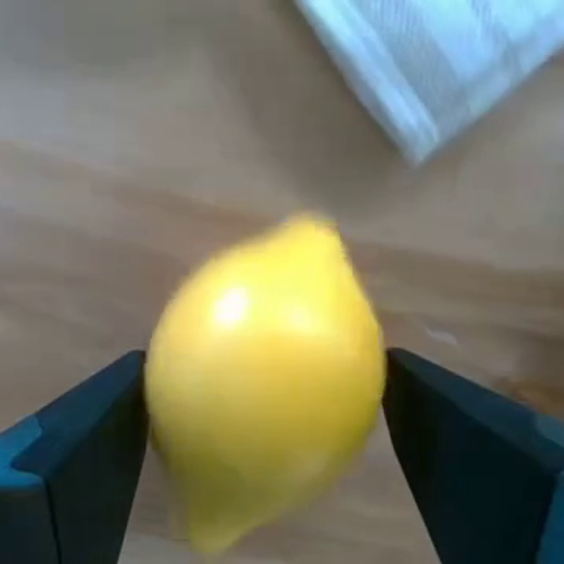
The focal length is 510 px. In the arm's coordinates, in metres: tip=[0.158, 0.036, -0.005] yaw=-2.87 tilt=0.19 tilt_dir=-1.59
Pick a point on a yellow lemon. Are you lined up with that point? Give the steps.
Yellow lemon: at (265, 362)
Going straight down, the gripper lands at: (269, 370)
Error right in the image: about -0.005 m
Error up in the image: about 0.012 m
Image right, in the arm's axes = (cos(yaw), sin(yaw)) = (cos(-2.87), sin(-2.87)) = (-0.963, -0.268)
Image up, in the arm's axes = (-sin(yaw), cos(yaw)) = (0.268, -0.963)
Move = error right * image right + error up * image up = -0.005 * (-0.963, -0.268) + 0.012 * (0.268, -0.963) = (0.008, -0.010) m
Target = tip + move = (0.158, 0.036) + (0.008, -0.010) = (0.166, 0.026) m
Distance to move = sqrt(0.008^2 + (-0.010)^2) = 0.013 m
Lined up (within 0.02 m)? 0.013 < 0.02, so yes
